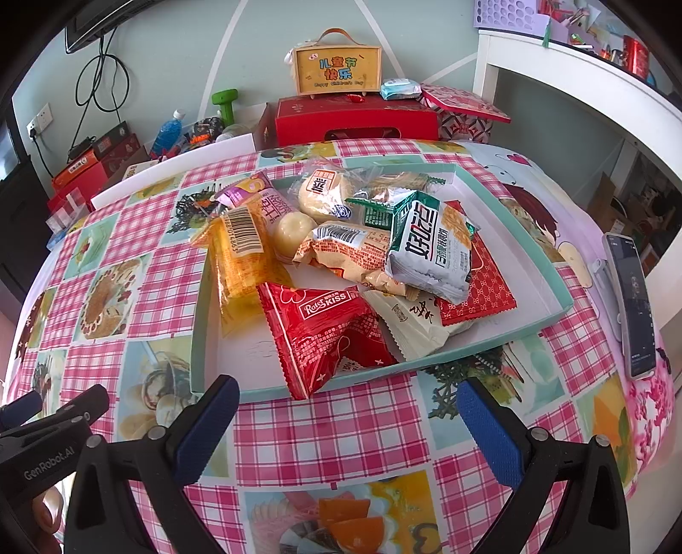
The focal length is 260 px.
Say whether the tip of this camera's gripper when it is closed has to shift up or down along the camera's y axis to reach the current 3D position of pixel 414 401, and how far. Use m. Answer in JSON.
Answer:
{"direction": "down", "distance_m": 0.030}

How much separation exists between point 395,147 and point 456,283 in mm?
310

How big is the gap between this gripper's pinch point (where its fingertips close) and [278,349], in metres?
0.039

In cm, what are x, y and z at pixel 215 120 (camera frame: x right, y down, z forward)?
(-33.6, -46.5, 49.7)

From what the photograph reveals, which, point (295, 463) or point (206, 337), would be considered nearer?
point (295, 463)

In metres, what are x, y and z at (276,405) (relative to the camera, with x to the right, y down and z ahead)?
(-0.046, 0.070, 0.161)

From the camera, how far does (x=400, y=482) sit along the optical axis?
0.425 ft

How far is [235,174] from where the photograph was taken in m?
0.326

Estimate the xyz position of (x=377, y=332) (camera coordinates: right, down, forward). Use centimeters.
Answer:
(1.9, 1.9, 15.2)

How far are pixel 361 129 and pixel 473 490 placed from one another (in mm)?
557

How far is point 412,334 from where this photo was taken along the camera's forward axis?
17.0cm

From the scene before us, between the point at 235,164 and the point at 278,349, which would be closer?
the point at 278,349

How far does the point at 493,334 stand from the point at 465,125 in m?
0.584

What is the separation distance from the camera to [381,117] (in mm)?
425

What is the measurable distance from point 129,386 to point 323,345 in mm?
189

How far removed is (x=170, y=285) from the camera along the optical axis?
22.5 centimetres

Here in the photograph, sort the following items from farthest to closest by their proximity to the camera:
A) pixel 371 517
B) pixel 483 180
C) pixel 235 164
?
pixel 235 164
pixel 483 180
pixel 371 517

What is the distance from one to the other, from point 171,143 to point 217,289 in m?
0.623

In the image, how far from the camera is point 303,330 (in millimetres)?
136

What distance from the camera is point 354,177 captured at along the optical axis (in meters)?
0.227

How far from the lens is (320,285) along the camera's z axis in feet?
0.682

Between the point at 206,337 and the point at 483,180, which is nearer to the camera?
the point at 206,337

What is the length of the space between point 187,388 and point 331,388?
113 mm

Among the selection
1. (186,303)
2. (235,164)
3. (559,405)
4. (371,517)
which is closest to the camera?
(371,517)

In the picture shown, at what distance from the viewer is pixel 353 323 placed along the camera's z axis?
14.2 cm

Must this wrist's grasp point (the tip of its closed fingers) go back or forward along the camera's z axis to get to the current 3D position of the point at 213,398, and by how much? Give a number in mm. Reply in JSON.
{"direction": "back", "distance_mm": 47}

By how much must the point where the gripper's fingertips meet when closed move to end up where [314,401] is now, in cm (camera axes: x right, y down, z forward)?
(-2.1, 3.0, 3.4)
